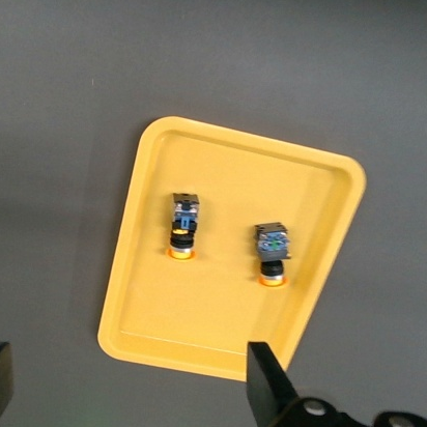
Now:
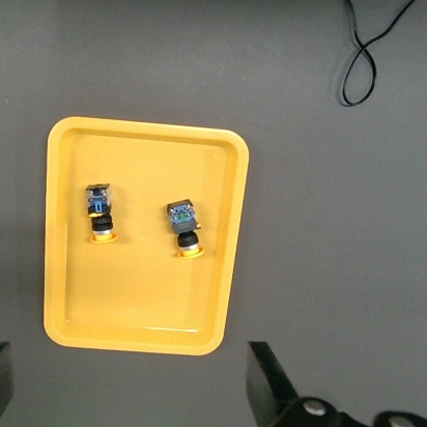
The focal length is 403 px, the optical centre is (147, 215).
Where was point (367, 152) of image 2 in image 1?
out of view
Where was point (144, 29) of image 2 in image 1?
[274, 21]
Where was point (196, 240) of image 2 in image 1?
[282, 271]
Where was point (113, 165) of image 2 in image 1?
[205, 174]
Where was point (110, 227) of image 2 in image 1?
[191, 244]
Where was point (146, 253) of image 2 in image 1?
[221, 273]
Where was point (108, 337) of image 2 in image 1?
[163, 354]
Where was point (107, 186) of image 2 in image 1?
[195, 198]
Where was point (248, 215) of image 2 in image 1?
[340, 247]
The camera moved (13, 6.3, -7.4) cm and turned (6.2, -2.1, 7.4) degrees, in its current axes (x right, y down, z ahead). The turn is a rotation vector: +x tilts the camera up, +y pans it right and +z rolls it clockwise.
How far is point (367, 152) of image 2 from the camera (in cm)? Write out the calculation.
In image 1: out of view, so can't triangulate
Estimated depth: about 55.4 cm
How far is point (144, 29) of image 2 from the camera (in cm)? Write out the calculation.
In image 1: (274, 21)
Lens distortion: small
With the camera's turn undone = (274, 21) rotated by (-6.2, 2.1, -7.4) degrees = (262, 56)
Disparity in x = 262 - 144 = 118 px
Pixels from centre = 262 - 147 = 115 px
Depth = (focal length * move right - pixels from centre * move ahead) / disparity = (403 * 13 - 115 * (-7.4)) / 118 = (5239 - (-851)) / 118 = 6090 / 118 = 51.6 cm
